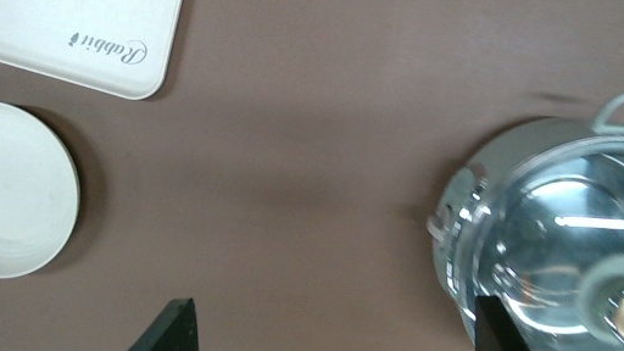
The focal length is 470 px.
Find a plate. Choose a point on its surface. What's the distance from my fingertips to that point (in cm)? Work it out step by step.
Where the fingertips would meet: pixel (336, 305), depth ≈ 16.4 cm
Plate: pixel (27, 189), depth ≈ 52.9 cm
Forward = object depth − fingertip depth = 52.9 − 16.4 = 36.5 cm
Right of the fingertips ≈ -37.4 cm
Down from the fingertips ≈ 0.4 cm
Total distance = √(forward² + right² + down²) = √(36.5² + (-37.4)² + 0.4²) = 52.3 cm
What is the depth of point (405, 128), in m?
0.500
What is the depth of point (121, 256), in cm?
53.7
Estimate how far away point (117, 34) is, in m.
0.504
